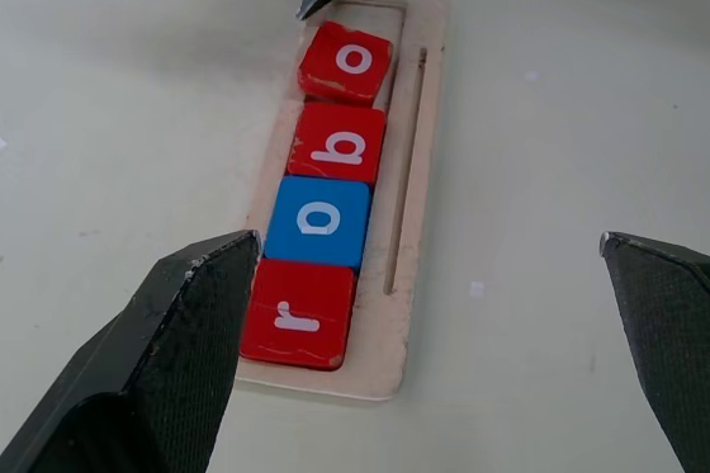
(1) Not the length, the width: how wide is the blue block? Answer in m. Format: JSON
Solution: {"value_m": 0.032}
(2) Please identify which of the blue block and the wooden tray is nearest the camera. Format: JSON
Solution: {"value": "blue block"}
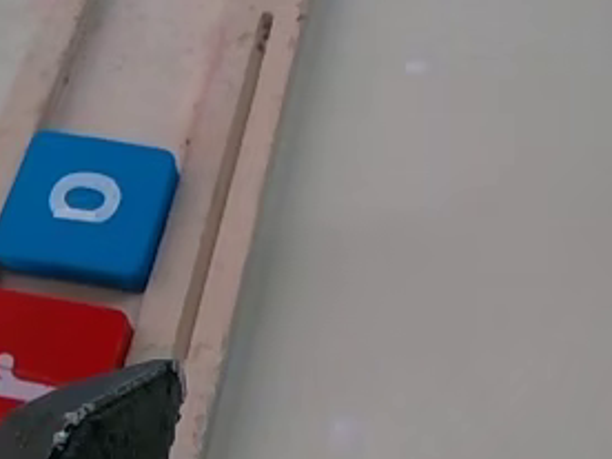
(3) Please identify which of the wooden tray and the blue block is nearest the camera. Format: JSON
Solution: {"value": "blue block"}
